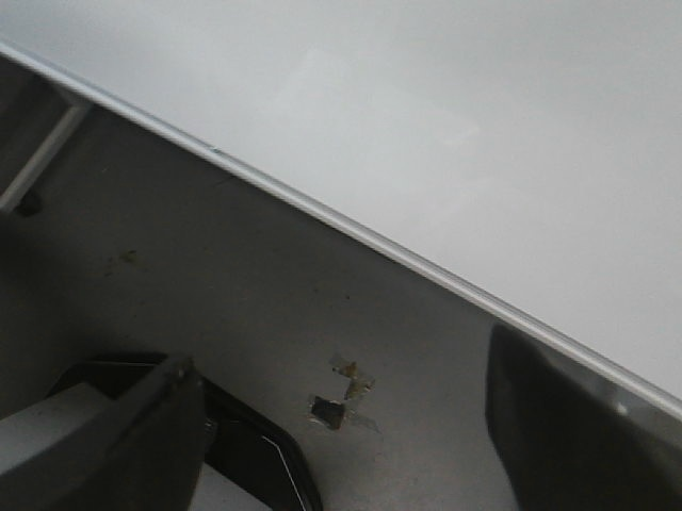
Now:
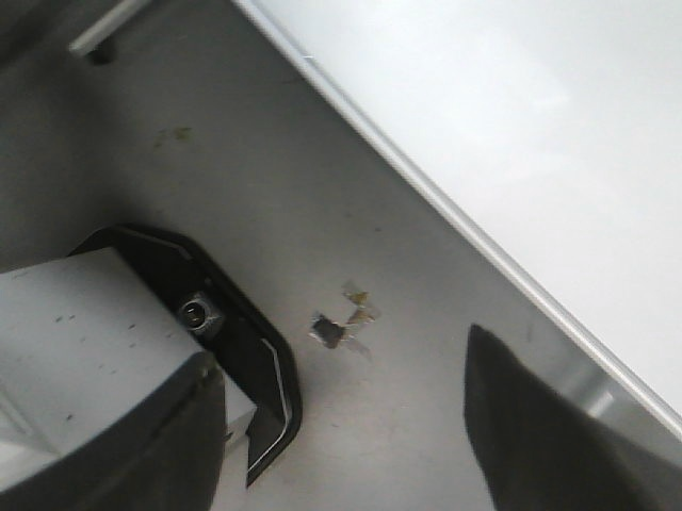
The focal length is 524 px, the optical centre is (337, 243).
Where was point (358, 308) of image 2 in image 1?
[351, 380]
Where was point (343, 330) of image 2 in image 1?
[343, 407]
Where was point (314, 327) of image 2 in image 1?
[313, 411]
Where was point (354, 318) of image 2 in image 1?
[350, 392]
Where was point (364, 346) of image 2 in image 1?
[368, 418]
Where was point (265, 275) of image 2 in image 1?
[250, 371]
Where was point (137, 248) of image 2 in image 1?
[111, 378]
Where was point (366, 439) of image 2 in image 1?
out of view
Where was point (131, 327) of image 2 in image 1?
hidden
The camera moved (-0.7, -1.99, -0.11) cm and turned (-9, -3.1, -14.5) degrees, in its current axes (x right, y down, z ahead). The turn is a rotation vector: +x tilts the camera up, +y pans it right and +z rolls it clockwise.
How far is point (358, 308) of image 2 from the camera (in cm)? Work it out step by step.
Same point in image 1: (351, 380)
Lens distortion: small
Without the rotation = (351, 380) rotated by (9, 3.1, 14.5) degrees = (355, 298)
Disparity in y = 298 - 308 = -10 px
Pixels from centre = 298 - 243 = 55 px
Depth = (focal length * move down - pixels from centre * move ahead) / disparity = (524 * (-1.99) - 55 * (-0.11)) / (-10) = (-1042.76 - (-6.05)) / (-10) = -1036.71 / (-10) = 103.7 cm
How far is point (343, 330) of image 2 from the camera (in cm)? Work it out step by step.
Same point in image 1: (343, 407)
Lens distortion: small
Without the rotation = (343, 407) rotated by (9, 3.1, 14.5) degrees = (341, 321)
Disparity in y = 321 - 330 = -9 px, too small to triangulate
Estimated depth ~ 104.2 cm
